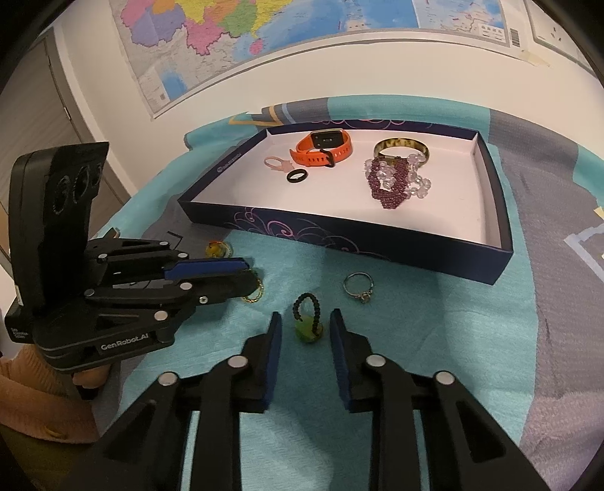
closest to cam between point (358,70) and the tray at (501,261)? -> tray at (501,261)
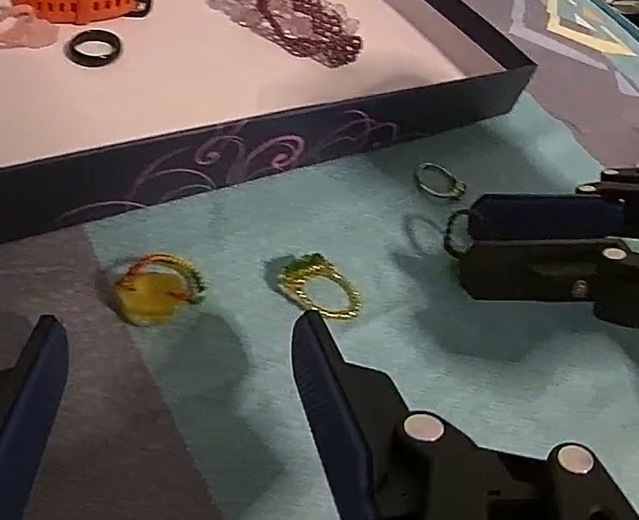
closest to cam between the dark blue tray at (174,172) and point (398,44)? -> dark blue tray at (174,172)
